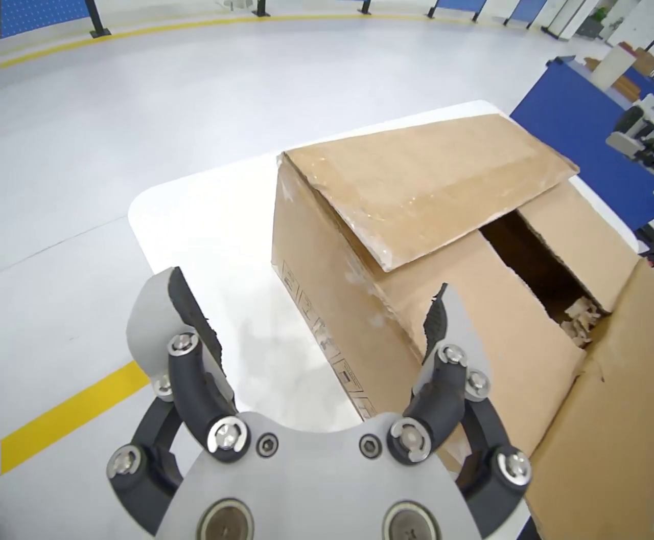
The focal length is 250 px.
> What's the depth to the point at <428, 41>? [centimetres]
I'd estimate 270.4cm.
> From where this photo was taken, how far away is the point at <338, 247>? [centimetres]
16.2cm, roughly.
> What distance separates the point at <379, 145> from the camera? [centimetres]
I'd say 20.2cm.
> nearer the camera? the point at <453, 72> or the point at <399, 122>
the point at <399, 122>
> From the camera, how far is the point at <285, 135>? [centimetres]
Its depth is about 145.0cm.
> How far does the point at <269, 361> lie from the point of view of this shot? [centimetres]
It's 26.1cm away.
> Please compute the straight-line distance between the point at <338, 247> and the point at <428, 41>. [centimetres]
approx 396.3cm
